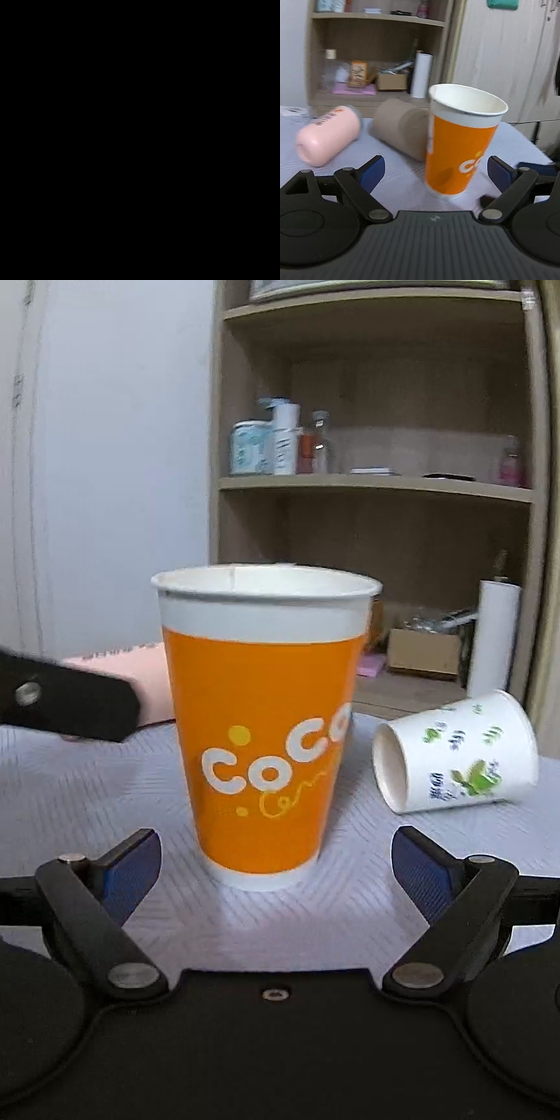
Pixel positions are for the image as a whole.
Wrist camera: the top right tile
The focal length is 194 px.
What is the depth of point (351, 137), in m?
0.286
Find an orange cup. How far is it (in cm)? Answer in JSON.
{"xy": [457, 150], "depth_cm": 19.6}
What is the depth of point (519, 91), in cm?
77.5
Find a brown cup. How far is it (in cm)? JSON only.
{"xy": [401, 132], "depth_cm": 28.3}
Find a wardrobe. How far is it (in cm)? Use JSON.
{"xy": [522, 56], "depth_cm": 70.1}
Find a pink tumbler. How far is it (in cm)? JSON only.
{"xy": [328, 138], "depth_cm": 23.8}
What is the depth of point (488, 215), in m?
0.058
